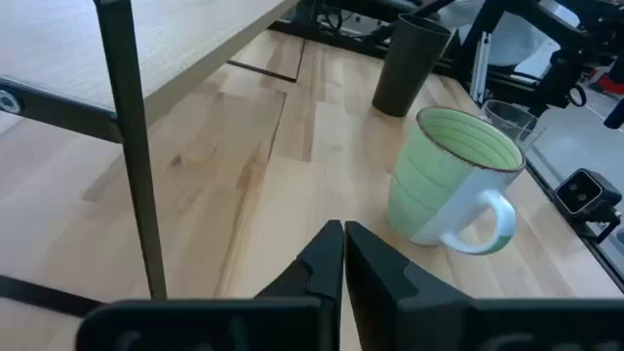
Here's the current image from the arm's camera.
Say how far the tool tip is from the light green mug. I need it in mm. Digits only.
150
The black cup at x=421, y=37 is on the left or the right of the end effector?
right
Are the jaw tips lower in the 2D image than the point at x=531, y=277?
no
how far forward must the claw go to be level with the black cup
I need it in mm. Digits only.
361
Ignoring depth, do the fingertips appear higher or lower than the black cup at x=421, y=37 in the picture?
lower
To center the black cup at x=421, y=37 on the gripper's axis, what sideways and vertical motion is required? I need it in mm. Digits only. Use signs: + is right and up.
(131, 89)
